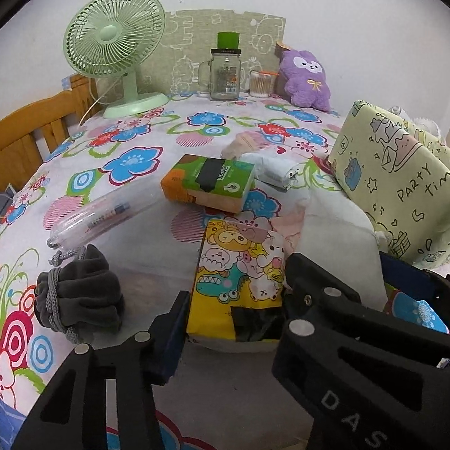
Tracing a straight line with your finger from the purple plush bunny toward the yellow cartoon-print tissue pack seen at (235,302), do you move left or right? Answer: left
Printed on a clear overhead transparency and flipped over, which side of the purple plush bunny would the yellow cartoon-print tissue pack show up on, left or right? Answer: right
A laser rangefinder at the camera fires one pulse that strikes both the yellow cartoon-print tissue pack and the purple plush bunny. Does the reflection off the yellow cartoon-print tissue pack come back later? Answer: no
